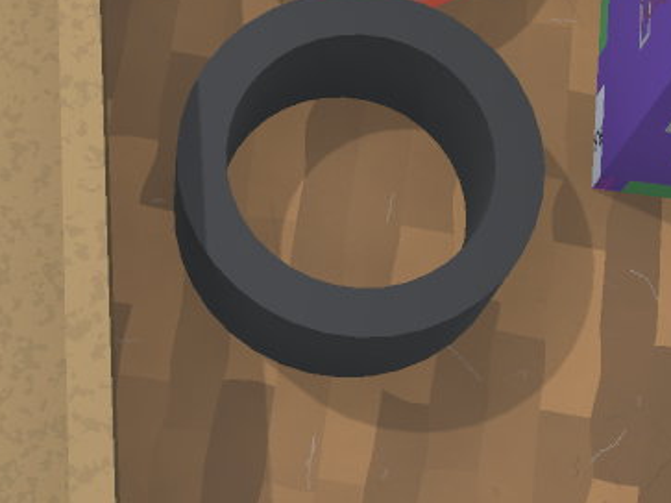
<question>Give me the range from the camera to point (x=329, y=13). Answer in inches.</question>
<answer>~19.8 inches</answer>
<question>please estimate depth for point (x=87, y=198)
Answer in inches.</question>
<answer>~15.9 inches</answer>
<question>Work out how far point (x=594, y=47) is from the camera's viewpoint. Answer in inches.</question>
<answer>~22.1 inches</answer>
